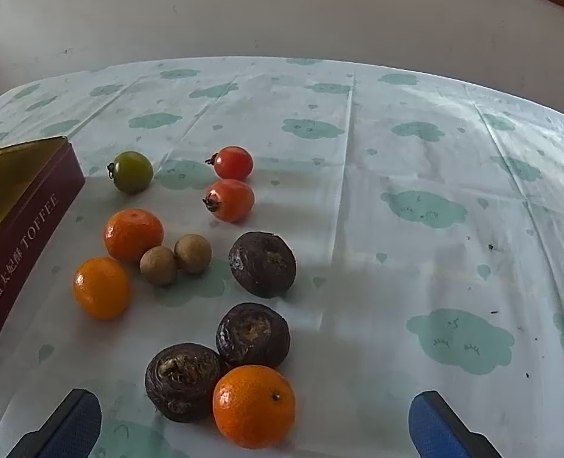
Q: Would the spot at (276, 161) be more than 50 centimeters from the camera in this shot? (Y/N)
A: N
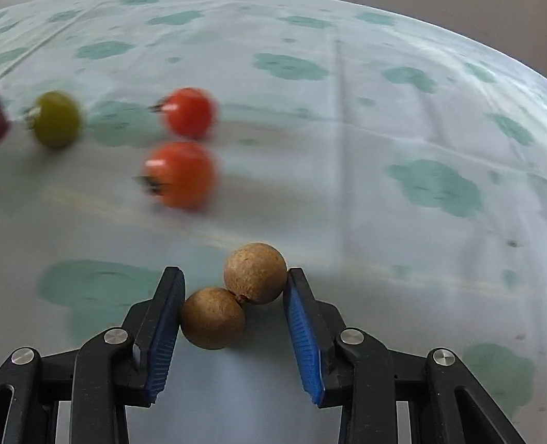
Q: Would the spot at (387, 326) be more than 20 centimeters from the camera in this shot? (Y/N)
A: N
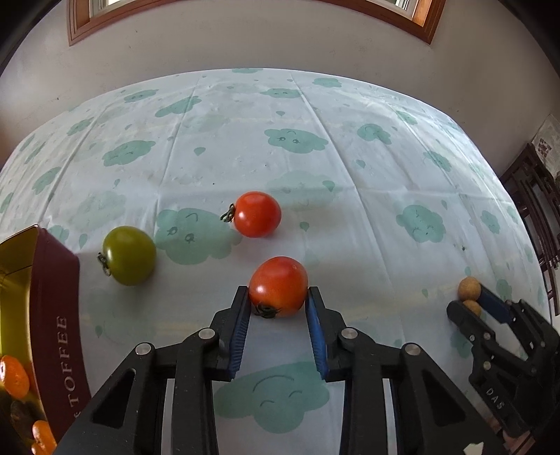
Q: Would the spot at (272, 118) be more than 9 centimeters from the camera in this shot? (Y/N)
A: Y
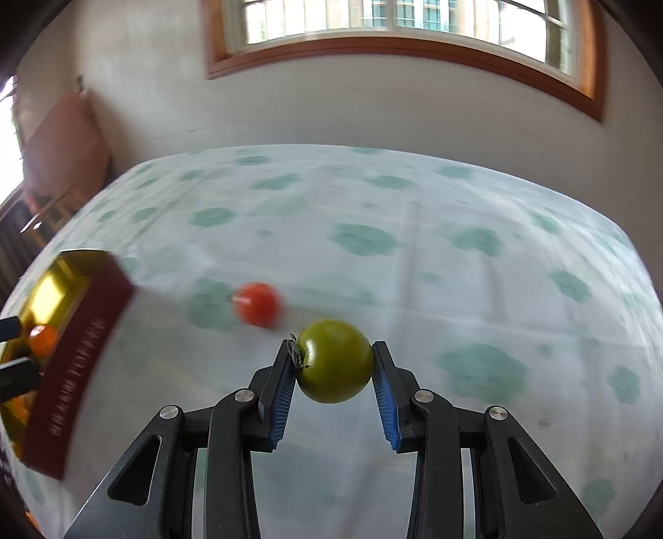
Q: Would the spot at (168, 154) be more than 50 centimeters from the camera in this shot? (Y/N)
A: Y
